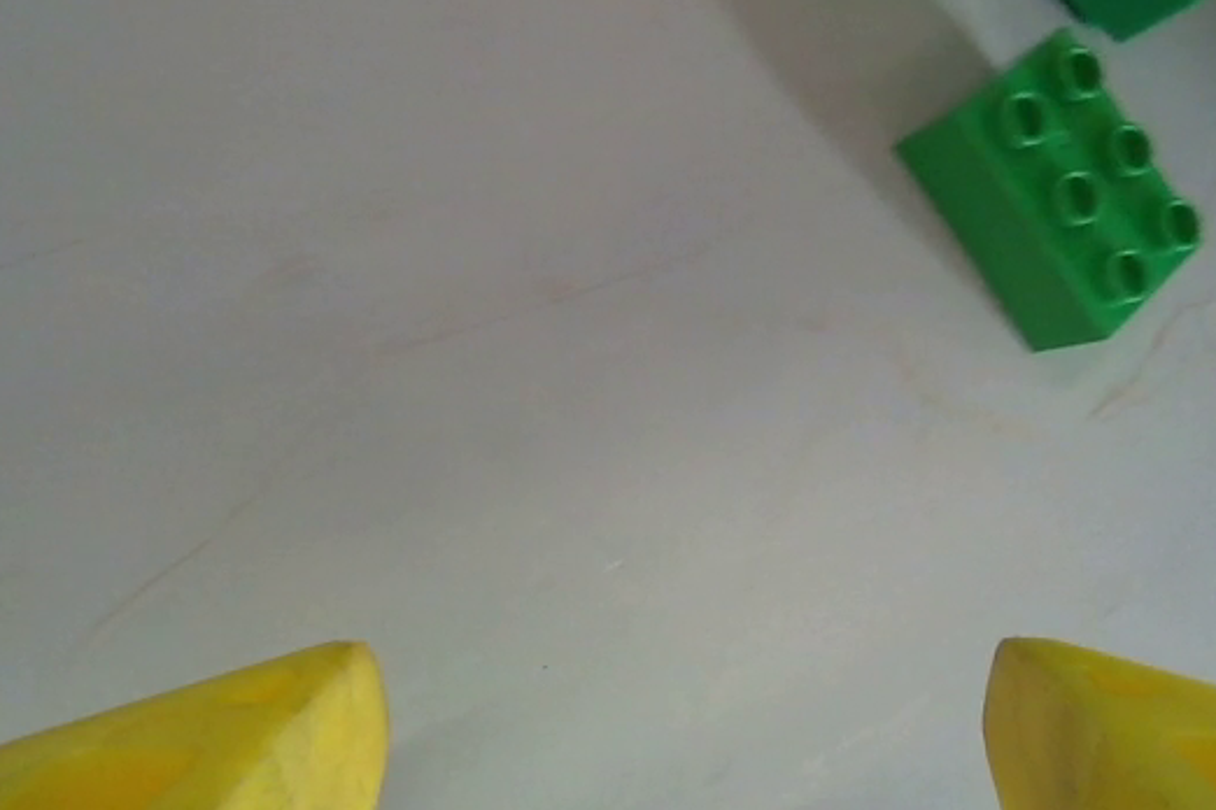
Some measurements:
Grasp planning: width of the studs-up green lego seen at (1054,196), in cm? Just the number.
3.6

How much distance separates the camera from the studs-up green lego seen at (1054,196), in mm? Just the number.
151

